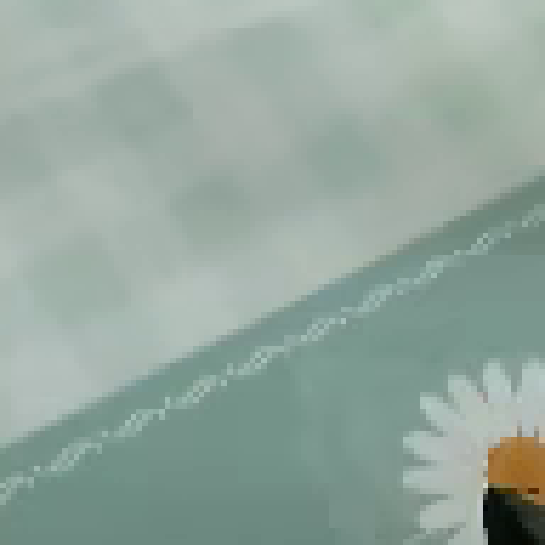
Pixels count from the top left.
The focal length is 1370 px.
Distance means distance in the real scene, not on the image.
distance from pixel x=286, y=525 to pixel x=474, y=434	11cm
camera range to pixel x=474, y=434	67cm
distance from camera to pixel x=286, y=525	64cm
